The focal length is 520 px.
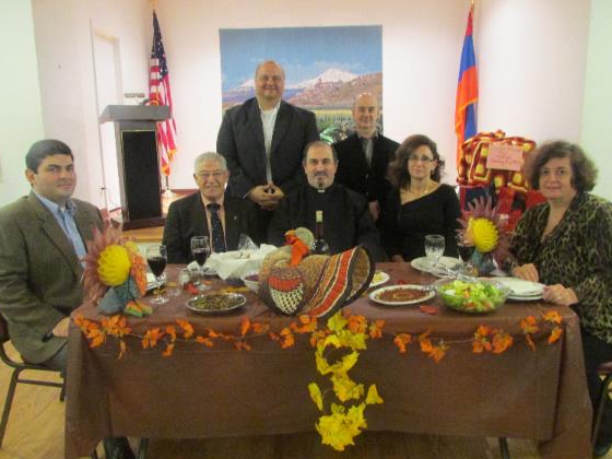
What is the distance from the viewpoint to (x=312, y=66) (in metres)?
6.14

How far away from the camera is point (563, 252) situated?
203 cm

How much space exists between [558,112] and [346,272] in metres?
3.07

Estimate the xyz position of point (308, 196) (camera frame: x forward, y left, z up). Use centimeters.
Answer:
(283, -2, 18)

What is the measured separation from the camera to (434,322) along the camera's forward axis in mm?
1619

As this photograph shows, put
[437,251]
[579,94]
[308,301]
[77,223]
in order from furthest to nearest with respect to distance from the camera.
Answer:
[579,94] > [77,223] > [437,251] > [308,301]

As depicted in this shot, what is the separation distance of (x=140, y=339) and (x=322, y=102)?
4957 millimetres

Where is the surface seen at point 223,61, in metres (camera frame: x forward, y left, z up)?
(6.14, 0.97, 1.98)

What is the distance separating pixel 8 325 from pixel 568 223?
2287 millimetres

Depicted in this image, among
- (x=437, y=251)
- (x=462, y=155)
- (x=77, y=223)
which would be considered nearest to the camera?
(x=437, y=251)

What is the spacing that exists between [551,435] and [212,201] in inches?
72.7

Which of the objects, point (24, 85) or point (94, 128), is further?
point (94, 128)

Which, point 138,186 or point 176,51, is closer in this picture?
point 138,186

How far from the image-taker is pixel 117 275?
5.36ft

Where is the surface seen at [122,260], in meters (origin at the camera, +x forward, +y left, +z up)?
(1.64, 0.58, -0.10)

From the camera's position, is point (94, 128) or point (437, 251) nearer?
point (437, 251)

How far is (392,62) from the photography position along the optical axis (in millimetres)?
6107

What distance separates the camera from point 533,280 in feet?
6.37

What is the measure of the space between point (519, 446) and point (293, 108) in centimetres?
216

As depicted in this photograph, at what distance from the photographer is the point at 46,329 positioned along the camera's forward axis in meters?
2.10

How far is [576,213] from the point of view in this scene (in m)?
2.01

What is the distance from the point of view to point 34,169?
2276mm

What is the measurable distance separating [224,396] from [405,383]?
0.62 m
